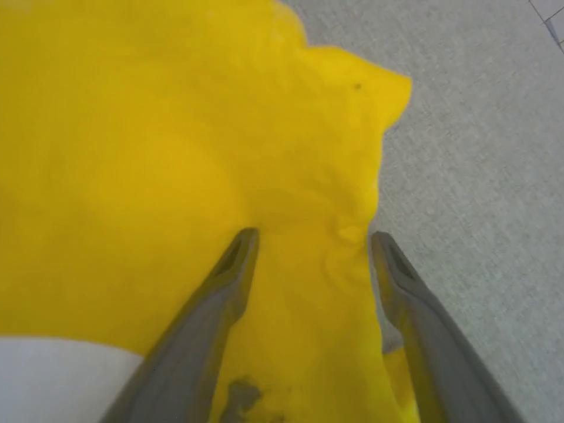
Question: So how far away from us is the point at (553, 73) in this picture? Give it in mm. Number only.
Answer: 131

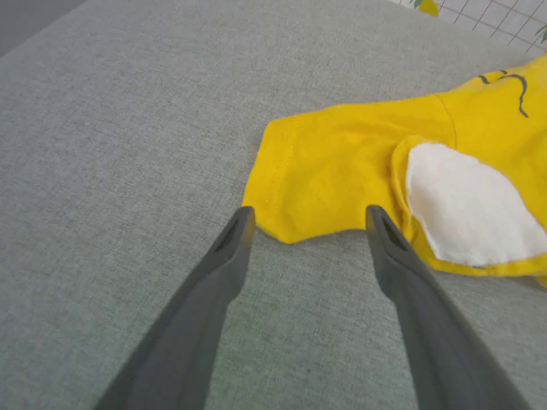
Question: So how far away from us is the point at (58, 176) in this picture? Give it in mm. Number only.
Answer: 157

